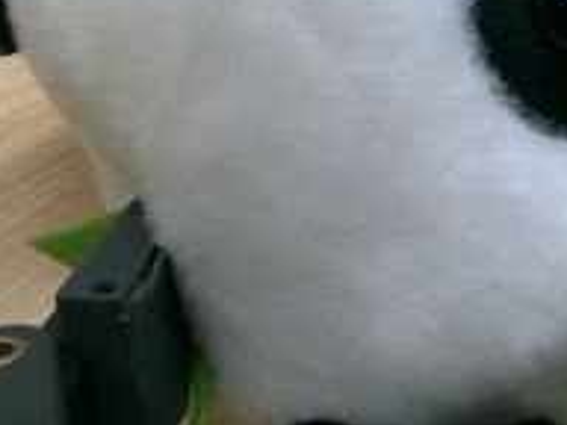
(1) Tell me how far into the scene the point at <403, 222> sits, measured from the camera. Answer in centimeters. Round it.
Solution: 8 centimeters
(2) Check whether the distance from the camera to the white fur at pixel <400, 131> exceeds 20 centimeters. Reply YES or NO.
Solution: NO
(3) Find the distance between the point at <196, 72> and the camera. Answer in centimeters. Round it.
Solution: 9 centimeters
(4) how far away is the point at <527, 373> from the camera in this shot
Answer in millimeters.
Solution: 87 millimeters
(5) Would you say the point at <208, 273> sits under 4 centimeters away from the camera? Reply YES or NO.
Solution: NO
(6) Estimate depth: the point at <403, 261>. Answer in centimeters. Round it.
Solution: 8 centimeters
